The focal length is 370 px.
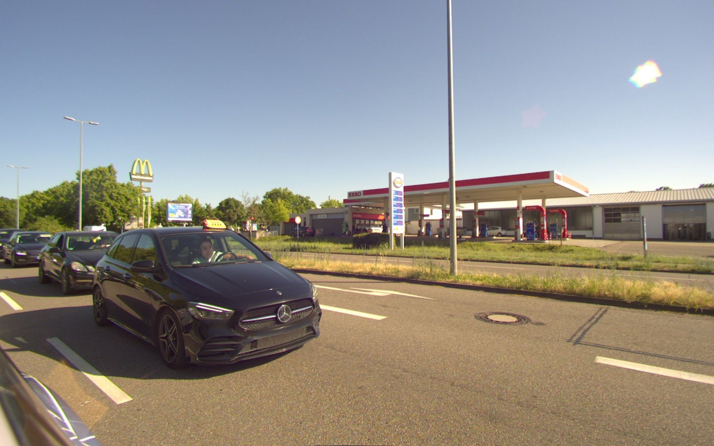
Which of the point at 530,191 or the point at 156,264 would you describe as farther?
the point at 530,191

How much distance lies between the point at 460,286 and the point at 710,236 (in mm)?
49545

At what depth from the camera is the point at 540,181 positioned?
1237 inches

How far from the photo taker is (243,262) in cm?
489

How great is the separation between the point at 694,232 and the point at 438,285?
53.8 metres

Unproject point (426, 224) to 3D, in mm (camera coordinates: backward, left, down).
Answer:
(-65009, -13147, 416)

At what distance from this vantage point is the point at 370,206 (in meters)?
57.1

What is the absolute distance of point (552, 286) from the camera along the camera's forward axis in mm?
7917

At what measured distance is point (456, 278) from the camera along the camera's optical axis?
9.43m

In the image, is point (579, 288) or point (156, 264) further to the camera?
point (579, 288)

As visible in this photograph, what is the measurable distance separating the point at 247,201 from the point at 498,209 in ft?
121

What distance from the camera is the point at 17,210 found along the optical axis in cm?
5094

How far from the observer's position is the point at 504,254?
85.3 ft

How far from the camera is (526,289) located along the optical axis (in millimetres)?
8006

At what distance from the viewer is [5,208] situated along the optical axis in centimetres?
5289

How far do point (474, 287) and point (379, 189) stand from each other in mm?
34357

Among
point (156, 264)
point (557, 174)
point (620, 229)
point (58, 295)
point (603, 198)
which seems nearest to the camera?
point (156, 264)

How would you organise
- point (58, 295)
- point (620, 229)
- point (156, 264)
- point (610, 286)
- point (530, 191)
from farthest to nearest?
point (620, 229), point (530, 191), point (58, 295), point (610, 286), point (156, 264)

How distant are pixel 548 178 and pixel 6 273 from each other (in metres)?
34.4

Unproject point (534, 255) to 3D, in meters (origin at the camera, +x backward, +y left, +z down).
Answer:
(-23.61, -11.63, 2.06)

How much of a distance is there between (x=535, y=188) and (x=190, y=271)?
35.1 m

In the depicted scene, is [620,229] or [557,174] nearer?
[557,174]

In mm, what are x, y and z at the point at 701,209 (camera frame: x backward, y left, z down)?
(-42176, -39783, -1377)
